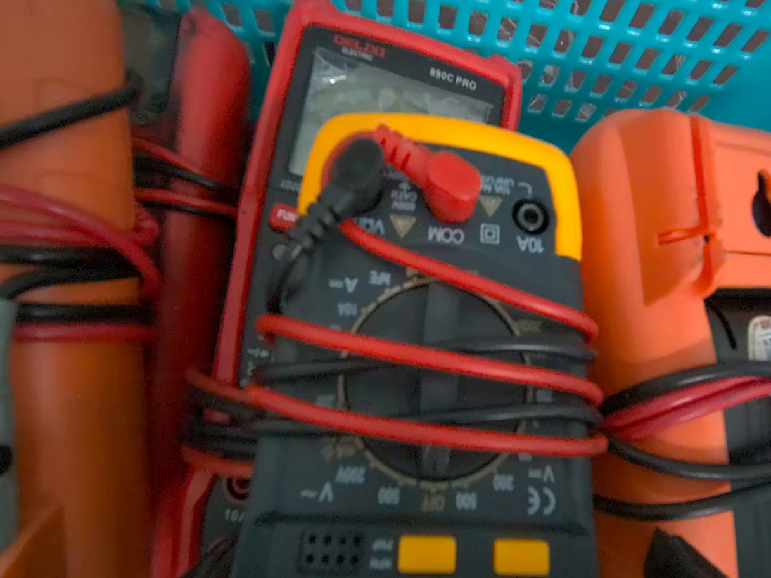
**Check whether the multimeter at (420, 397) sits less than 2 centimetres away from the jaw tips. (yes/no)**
No

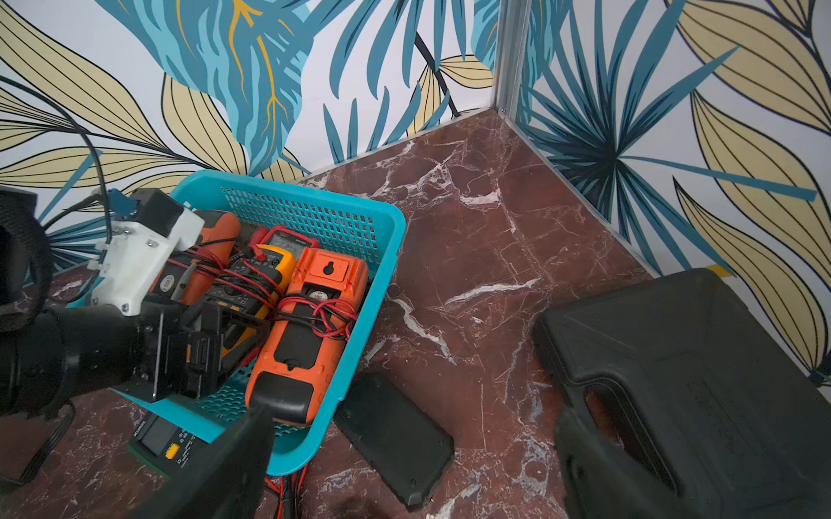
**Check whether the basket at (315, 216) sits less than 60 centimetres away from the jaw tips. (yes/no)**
Yes

